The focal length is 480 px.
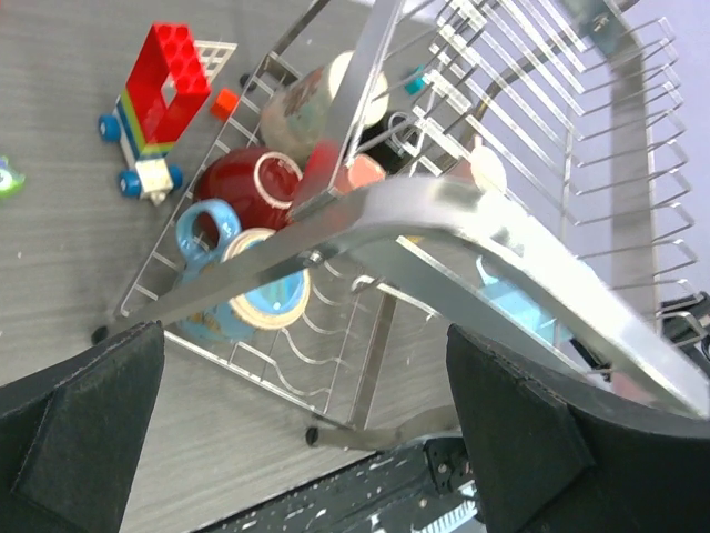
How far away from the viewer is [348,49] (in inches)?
30.59

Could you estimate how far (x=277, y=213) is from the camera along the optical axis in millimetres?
452

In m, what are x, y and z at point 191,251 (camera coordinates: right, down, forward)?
(-0.156, -0.014, 0.443)

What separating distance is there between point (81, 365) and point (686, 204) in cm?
88.4

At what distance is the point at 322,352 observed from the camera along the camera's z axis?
596 mm

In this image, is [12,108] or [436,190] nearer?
[436,190]

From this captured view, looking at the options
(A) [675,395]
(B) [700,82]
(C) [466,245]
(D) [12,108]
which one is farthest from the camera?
(B) [700,82]

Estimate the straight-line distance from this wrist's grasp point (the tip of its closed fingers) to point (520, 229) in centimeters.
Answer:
7.3

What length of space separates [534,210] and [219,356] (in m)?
0.68

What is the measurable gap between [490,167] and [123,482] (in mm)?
707

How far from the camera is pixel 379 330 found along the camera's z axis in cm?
65.6

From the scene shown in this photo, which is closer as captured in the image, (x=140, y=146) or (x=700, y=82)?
(x=140, y=146)

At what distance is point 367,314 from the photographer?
2.167 feet

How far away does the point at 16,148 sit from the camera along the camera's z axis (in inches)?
16.88

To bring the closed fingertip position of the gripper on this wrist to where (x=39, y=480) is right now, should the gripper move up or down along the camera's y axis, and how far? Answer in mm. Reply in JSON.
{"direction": "down", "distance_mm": 18}

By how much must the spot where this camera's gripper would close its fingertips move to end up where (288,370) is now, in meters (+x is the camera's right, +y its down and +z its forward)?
(-0.062, 0.103, 0.410)

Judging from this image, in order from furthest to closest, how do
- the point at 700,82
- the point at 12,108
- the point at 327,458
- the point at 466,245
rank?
the point at 700,82, the point at 327,458, the point at 12,108, the point at 466,245

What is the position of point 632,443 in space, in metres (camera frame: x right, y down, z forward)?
(0.036, 0.023, 0.066)

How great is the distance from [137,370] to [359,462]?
1.715ft

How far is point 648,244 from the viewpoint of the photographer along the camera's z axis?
1.136ft

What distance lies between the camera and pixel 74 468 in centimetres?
8.8

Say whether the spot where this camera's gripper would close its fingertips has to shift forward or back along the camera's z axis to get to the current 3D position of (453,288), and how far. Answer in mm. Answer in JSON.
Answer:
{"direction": "forward", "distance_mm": 51}

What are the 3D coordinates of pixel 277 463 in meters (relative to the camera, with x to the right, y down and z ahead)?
(-0.086, 0.218, 0.522)

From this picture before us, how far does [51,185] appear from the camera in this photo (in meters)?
0.44

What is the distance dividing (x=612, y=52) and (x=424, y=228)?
0.43 m

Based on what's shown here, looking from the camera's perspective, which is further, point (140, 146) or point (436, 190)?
point (140, 146)

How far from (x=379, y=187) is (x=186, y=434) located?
0.41 meters
